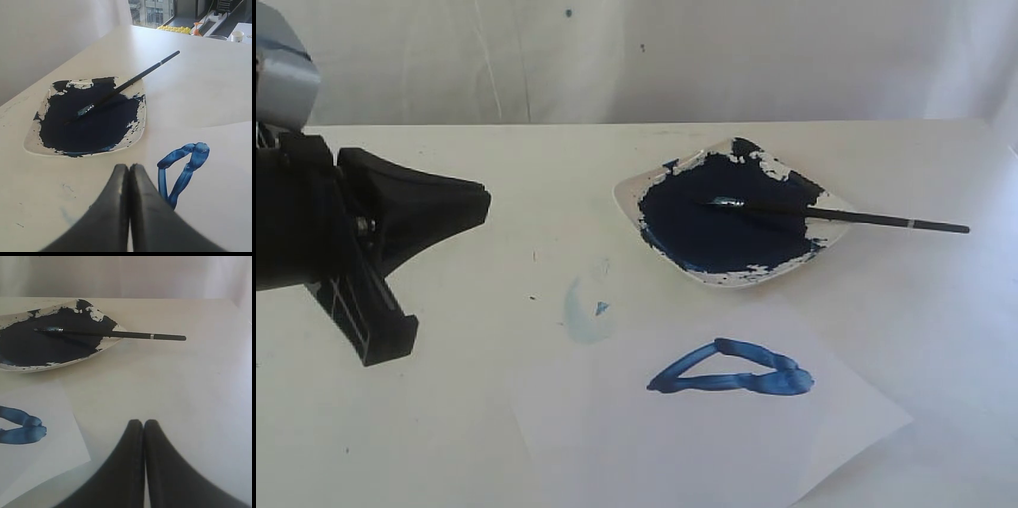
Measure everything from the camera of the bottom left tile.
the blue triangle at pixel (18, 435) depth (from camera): 33.3 cm.
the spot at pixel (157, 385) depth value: 40.8 cm.
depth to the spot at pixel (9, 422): 35.1 cm.
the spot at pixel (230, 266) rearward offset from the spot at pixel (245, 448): 40.9 cm.
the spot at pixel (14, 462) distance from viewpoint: 30.3 cm.
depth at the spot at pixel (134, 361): 46.4 cm.
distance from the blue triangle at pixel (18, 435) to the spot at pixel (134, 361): 22.3 cm.
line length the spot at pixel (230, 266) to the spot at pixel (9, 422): 69.7 cm.
